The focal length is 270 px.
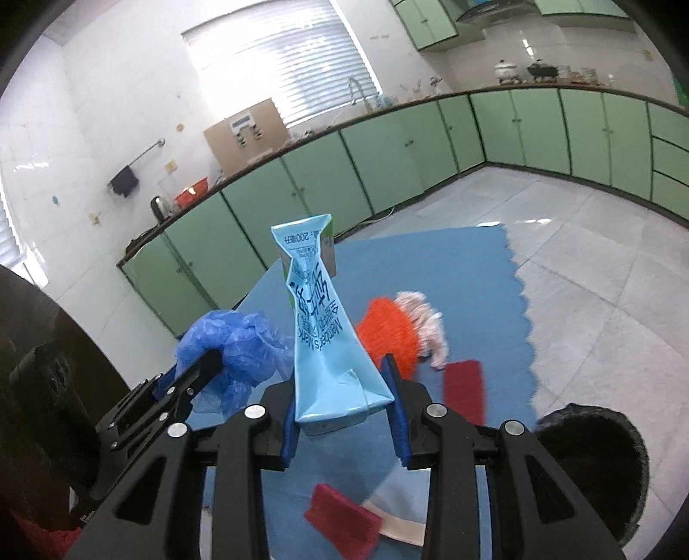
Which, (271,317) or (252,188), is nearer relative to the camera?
(271,317)

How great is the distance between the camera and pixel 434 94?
2.011 m

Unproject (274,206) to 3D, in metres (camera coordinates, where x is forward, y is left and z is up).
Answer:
(1.567, 0.444, 0.544)

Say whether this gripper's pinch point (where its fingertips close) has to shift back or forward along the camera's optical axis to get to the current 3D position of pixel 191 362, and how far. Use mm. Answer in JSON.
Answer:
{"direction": "forward", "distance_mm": 37}

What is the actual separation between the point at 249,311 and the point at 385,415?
390 millimetres

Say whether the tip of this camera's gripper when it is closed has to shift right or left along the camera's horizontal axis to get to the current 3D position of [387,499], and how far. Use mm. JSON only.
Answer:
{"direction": "right", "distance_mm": 31}

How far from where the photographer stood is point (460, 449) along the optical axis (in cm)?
5.6

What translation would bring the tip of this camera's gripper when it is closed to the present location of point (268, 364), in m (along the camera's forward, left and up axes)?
(0.030, 0.050, -0.009)

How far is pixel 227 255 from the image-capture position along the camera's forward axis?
1.544 meters

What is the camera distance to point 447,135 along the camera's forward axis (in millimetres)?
1781

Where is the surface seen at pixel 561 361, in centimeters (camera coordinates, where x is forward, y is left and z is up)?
(59.5, -67.3, -21.4)

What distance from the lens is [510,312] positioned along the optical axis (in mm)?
270

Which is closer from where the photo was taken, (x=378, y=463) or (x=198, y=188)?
(x=378, y=463)

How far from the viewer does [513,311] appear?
26.8cm

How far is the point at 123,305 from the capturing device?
1.170 m

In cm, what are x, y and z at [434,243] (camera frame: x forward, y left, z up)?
(45.5, -16.1, 8.8)

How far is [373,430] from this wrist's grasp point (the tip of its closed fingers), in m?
0.155

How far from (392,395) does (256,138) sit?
6.189 feet

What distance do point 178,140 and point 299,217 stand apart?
120.2 centimetres

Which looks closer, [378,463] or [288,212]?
[378,463]

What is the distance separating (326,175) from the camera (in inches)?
63.27

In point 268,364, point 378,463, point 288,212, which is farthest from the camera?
point 288,212

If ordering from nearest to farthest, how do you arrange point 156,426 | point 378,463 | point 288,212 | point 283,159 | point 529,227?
point 156,426 < point 378,463 < point 529,227 < point 283,159 < point 288,212

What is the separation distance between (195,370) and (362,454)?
175mm

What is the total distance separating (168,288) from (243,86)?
162.7cm

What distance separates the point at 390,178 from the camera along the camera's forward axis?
177.5 centimetres

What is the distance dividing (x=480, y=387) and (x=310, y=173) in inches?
64.23
